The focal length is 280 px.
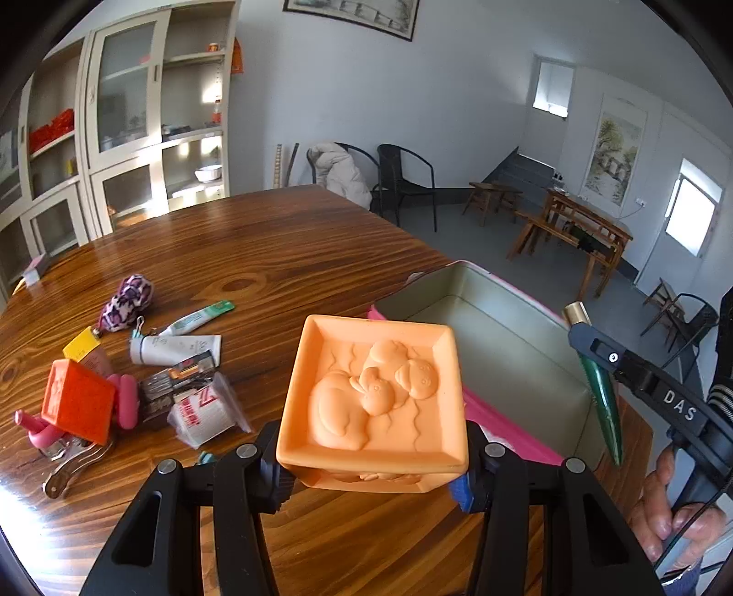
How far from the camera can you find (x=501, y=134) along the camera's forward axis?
118.83 inches

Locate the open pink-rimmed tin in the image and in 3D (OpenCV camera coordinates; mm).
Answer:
[513,367], at (163, 51, 291)

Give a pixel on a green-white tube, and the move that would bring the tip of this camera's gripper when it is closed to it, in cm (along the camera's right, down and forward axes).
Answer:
(202,317), offset (-19.0, -4.2, 14.9)

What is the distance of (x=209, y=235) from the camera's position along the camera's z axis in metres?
0.453

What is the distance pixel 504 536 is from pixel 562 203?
9.838 ft

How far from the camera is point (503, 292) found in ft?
1.068

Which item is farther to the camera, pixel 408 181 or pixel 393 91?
pixel 408 181

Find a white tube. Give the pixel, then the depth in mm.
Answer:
(174, 349), 228 mm

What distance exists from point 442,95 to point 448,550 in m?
3.259

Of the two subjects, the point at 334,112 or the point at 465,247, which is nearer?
the point at 334,112

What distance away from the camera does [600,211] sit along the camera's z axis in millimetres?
2123

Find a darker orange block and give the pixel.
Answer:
(76,399)

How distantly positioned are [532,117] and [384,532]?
5076mm

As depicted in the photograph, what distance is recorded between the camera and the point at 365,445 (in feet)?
0.237

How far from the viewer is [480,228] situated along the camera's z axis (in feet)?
9.144

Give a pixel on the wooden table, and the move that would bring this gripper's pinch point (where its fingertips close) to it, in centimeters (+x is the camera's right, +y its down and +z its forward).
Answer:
(275, 239), offset (-16.6, -18.1, 32.8)

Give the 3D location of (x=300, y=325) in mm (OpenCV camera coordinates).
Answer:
(-77, 3, 303)

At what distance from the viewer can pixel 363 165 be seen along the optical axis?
2159 mm

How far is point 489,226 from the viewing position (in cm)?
290.8

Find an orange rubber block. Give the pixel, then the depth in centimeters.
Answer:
[374,394], 8.1 centimeters

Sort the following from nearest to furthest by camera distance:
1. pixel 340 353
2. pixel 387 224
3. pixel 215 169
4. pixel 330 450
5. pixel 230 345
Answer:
1. pixel 330 450
2. pixel 340 353
3. pixel 230 345
4. pixel 387 224
5. pixel 215 169

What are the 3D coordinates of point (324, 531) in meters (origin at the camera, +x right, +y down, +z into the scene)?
(-0.032, 0.142, 0.153)

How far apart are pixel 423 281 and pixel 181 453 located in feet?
0.959
